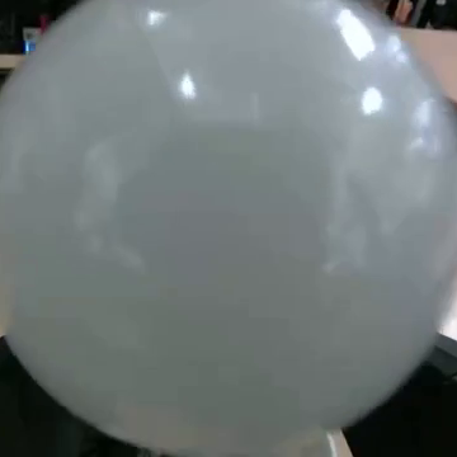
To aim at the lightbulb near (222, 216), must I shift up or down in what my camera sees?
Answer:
up
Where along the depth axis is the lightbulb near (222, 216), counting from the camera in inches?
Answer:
approximately 2.0 in
